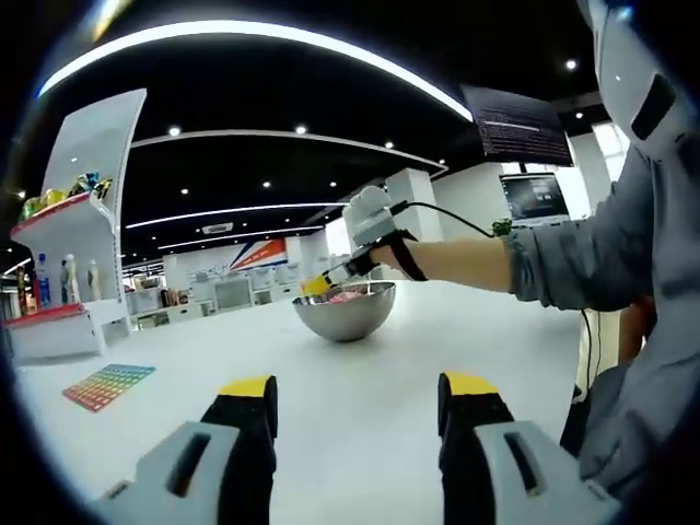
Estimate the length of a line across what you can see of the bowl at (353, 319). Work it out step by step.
Physical span ≈ 15.5 cm
Edge pixels: (305, 324), (393, 302)
Apparent span = √((393 - 305)² + (324 - 302)²) = 91 px
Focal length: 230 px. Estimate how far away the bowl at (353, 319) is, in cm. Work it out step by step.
Depth = focal length · physical span / apparent span = 230 · 15.5 / 91 = 39.2 cm
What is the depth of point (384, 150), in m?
3.591
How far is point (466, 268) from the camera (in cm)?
28.6
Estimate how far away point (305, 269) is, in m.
2.734
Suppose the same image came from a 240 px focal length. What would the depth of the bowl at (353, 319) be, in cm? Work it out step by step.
Depth = focal length · physical span / apparent span = 240 · 15.5 / 91 = 40.9 cm
